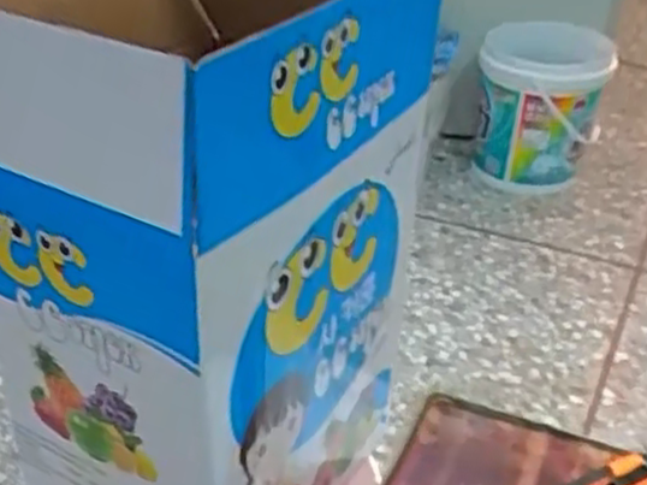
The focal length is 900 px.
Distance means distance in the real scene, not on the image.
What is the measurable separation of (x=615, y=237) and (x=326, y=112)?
1.58 metres

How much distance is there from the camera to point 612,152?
7.869 feet

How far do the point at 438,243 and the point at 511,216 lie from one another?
0.19m

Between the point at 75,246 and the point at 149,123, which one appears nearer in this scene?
the point at 149,123

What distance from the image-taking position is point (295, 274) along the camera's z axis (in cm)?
62.0

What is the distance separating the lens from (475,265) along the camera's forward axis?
197.6 centimetres

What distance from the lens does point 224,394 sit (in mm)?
610

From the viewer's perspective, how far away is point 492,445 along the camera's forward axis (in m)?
0.64

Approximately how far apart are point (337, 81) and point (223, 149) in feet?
0.33

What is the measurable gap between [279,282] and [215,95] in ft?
0.50

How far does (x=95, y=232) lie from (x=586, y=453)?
14.28 inches

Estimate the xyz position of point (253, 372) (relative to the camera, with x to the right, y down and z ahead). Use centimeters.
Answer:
(-5.0, 9.1, 62.3)

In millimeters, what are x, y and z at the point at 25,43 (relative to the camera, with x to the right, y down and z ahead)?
(-172, -114, 515)

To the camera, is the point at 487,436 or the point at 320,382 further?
the point at 320,382

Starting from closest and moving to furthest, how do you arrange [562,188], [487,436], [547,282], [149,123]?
[149,123]
[487,436]
[547,282]
[562,188]

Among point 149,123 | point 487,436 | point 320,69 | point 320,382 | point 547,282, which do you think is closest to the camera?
point 149,123

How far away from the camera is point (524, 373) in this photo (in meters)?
1.69

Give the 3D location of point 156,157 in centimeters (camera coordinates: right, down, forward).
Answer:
(-9.1, -4.6, 48.9)

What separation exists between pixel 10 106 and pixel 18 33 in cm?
4.5

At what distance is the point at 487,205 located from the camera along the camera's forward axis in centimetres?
217.3

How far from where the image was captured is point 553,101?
80.35 inches

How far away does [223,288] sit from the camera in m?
0.57

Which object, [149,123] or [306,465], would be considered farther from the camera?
[306,465]
